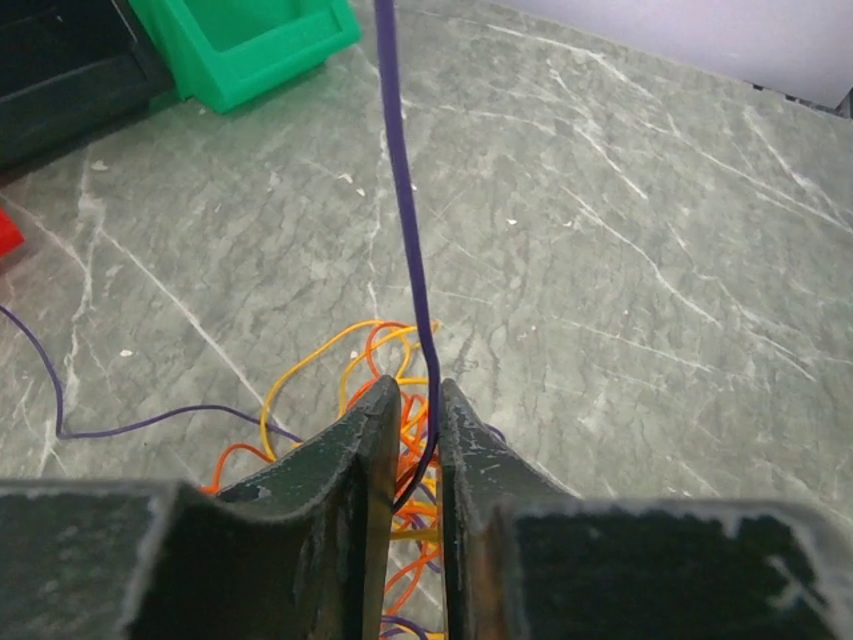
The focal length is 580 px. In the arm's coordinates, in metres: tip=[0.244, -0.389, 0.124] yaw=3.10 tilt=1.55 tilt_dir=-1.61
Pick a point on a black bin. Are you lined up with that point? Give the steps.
Black bin: pixel (19, 72)
Going straight down, the gripper lands at: (400, 533)
Gap right in the image ≈ -0.276 m
Gap up in the image ≈ 0.291 m
Image right, in the arm's axes = (cos(yaw), sin(yaw)) = (cos(3.10), sin(3.10)) = (-0.999, 0.042)
Image up, in the arm's axes = (-sin(yaw), cos(yaw)) = (-0.042, -0.999)
Move = gap right · image right + gap up · image up = -0.276 · (-0.999, 0.042) + 0.291 · (-0.042, -0.999) = (0.264, -0.302) m
Goal = tip + move = (0.244, -0.389) + (0.264, -0.302) = (0.508, -0.691) m
Distance to move = √(0.264² + (-0.302)²) = 0.401 m
Lined up (within 0.02 m)? 0.401 ≥ 0.02, so no
